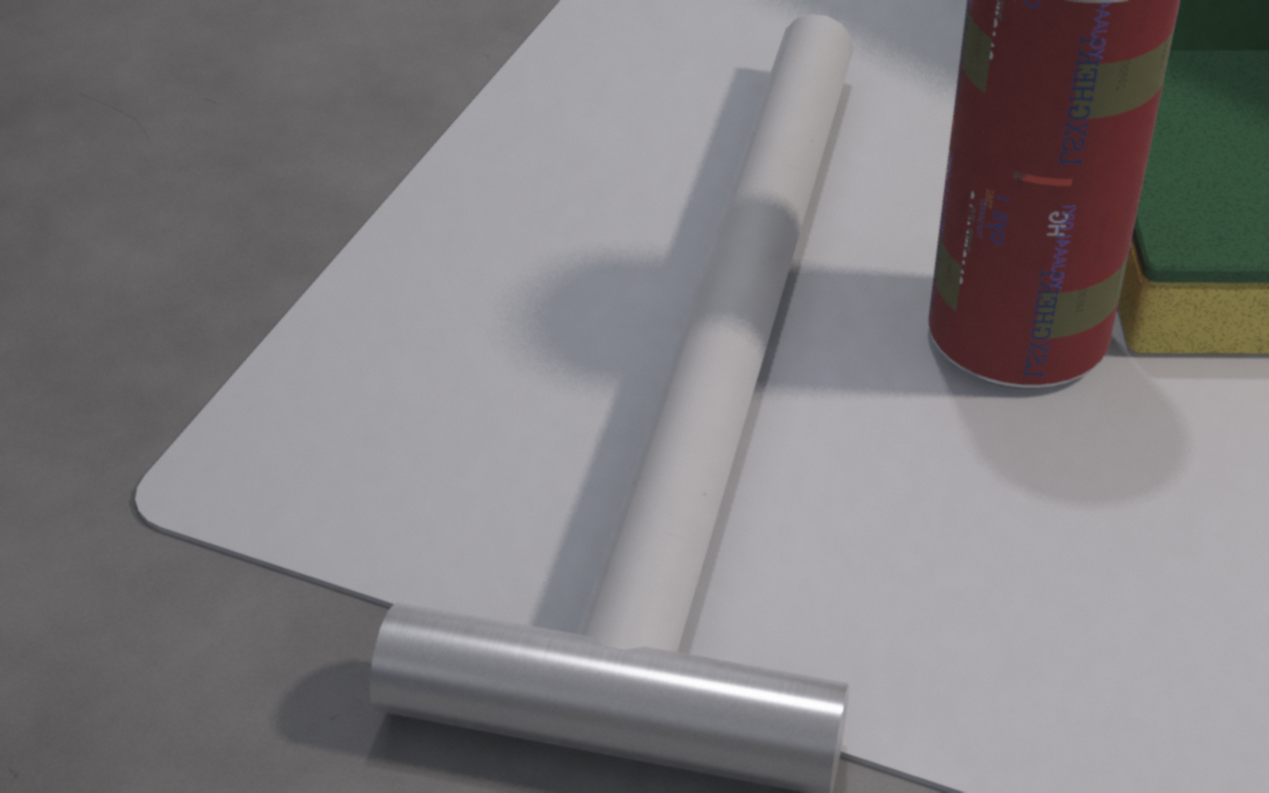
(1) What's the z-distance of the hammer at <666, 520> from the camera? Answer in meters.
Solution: The hammer at <666, 520> sits about 0.495 m away.
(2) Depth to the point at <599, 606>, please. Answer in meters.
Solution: It's 0.476 m away.
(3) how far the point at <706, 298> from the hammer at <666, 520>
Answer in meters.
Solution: ~0.091 m
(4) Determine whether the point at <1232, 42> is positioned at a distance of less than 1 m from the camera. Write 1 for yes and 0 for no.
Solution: 1
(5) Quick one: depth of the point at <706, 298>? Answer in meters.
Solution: Roughly 0.562 m from the viewpoint.
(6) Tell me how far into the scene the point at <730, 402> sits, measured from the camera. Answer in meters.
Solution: Roughly 0.533 m.
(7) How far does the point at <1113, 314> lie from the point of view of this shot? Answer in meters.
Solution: Close to 0.563 m.
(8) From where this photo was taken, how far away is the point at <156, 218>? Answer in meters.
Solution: Roughly 0.635 m.
